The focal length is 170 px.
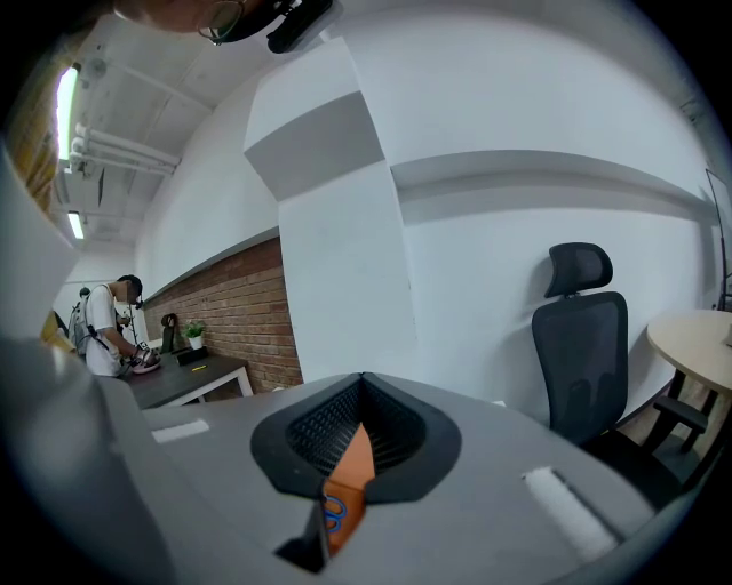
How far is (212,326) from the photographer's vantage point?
1026mm

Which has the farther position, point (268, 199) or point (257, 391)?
point (257, 391)

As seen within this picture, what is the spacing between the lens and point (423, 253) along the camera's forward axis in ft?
1.944

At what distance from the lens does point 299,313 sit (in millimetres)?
549

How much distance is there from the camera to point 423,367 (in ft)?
2.022

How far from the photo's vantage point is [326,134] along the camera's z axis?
372 millimetres

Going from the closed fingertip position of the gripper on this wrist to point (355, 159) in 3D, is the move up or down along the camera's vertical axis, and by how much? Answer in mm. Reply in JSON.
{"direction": "up", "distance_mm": 426}

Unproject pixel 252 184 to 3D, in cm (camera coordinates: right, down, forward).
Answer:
(-54.7, -49.0, 65.1)

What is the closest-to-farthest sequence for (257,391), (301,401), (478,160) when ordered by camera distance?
(301,401) → (478,160) → (257,391)

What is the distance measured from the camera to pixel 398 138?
42.9 cm

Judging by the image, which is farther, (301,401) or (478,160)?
(478,160)

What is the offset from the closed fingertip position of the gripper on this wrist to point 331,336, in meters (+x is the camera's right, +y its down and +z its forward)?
(-0.108, 0.098, 0.413)

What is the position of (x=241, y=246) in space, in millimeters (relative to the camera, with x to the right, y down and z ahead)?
(-636, -212, 744)

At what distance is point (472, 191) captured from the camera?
52.2 centimetres

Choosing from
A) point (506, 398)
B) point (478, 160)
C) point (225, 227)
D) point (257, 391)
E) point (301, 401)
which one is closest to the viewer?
point (301, 401)

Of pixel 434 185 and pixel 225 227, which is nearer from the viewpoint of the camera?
pixel 434 185

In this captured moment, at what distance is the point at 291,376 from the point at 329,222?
814 millimetres

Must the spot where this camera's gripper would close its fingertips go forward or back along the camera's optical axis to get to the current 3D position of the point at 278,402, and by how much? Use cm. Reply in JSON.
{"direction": "back", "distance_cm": 4.4}

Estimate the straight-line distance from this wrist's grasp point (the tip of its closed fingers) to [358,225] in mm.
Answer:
427

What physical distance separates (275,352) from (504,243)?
3.819 ft

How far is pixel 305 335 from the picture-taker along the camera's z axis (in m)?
0.549

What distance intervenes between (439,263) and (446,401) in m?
0.576

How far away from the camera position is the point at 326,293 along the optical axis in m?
0.511

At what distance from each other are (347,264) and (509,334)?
2.053 ft

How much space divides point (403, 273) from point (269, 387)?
1.061 metres

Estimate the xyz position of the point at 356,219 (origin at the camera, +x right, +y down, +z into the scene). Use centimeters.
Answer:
(-3.3, -19.3, 46.7)

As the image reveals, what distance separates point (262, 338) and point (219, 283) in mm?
530
